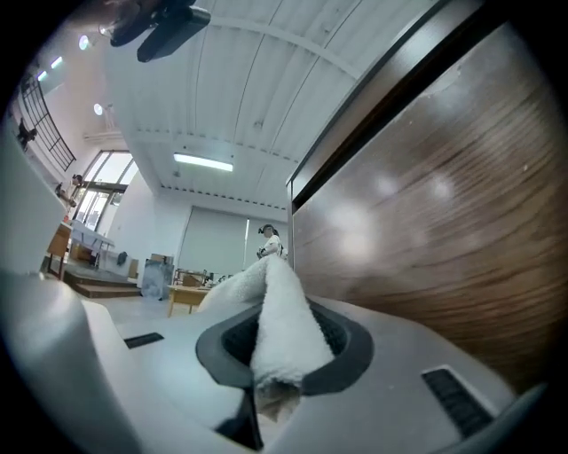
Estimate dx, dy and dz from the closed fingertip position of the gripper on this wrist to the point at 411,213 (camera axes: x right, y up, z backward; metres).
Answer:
(0.106, 0.064, 0.023)

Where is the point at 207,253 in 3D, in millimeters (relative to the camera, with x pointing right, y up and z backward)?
(-2308, -761, -3543)

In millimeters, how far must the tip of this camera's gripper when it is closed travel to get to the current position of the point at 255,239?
4343

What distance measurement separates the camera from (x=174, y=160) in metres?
2.441

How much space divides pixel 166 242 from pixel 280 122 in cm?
409.0

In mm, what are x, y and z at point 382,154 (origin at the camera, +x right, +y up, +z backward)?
(84, 64, -95)

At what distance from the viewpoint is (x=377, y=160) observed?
97 millimetres

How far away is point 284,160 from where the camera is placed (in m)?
2.712

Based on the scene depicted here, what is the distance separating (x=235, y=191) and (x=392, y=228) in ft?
13.519

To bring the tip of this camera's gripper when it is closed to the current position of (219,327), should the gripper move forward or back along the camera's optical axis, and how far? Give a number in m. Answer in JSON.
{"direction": "back", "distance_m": 0.030}

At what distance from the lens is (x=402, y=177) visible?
0.088 meters

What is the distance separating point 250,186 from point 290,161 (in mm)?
1384

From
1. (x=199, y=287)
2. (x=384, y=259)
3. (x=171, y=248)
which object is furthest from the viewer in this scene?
(x=171, y=248)

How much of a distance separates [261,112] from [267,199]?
2634 millimetres

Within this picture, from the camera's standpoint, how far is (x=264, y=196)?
4013mm

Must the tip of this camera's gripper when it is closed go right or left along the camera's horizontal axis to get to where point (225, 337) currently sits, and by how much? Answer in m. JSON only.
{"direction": "left", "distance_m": 0.035}

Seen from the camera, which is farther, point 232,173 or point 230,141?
point 232,173

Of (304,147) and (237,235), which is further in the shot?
(237,235)

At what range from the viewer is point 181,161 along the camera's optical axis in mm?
2517

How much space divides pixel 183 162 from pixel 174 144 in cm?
58.0

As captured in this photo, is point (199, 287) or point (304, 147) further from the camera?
point (304, 147)

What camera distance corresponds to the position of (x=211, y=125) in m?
1.895

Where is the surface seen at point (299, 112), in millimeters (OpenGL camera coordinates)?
(214, 1889, -1797)

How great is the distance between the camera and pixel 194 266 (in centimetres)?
325.7

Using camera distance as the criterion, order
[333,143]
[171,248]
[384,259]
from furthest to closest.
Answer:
[171,248] > [333,143] > [384,259]

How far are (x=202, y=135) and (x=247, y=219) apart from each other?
284.4 cm

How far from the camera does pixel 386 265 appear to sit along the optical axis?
9.1 centimetres
